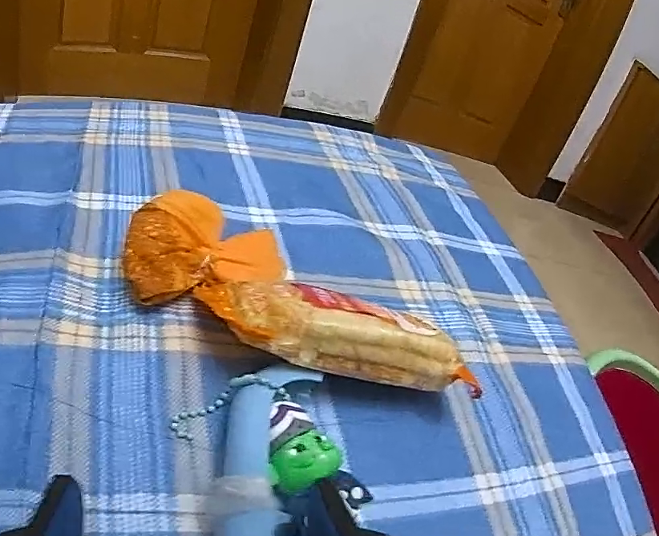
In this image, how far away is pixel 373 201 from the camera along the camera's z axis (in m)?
0.295

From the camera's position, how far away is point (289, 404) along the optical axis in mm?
148

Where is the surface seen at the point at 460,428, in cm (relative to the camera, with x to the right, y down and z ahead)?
(5.5, 6.1, 18.7)

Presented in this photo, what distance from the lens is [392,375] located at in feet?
0.544

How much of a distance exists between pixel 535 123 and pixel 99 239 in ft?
7.530

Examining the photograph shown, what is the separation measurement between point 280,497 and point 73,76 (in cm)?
169.5

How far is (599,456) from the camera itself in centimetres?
20.9

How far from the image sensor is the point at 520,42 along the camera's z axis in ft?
6.188

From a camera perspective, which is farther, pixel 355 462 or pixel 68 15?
pixel 68 15

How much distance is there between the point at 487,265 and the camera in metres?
0.290

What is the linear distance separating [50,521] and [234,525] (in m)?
0.049

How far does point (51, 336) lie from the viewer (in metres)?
0.149

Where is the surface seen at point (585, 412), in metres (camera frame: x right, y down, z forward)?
(0.139, 0.066, 0.228)

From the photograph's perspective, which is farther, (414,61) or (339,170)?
(414,61)

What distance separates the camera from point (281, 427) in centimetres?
13.9

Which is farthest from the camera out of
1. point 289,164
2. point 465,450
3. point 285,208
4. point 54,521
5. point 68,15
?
point 68,15

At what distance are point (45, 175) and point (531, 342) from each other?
0.267 meters

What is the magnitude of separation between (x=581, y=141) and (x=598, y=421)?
2254 millimetres

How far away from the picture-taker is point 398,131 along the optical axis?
2018 mm

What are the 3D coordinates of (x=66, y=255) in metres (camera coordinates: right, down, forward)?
(-0.105, -0.008, 0.180)

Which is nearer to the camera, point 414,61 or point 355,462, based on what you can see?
point 355,462

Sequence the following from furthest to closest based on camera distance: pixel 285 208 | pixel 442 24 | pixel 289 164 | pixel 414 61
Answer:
1. pixel 442 24
2. pixel 414 61
3. pixel 289 164
4. pixel 285 208

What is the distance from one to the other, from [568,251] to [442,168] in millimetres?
1810
